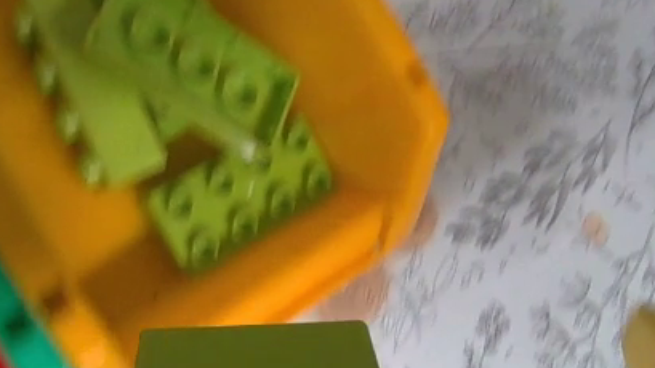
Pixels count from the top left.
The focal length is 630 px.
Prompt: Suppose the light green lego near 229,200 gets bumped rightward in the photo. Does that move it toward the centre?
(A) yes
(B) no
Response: A

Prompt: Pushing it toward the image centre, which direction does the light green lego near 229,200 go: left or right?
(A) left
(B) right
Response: B

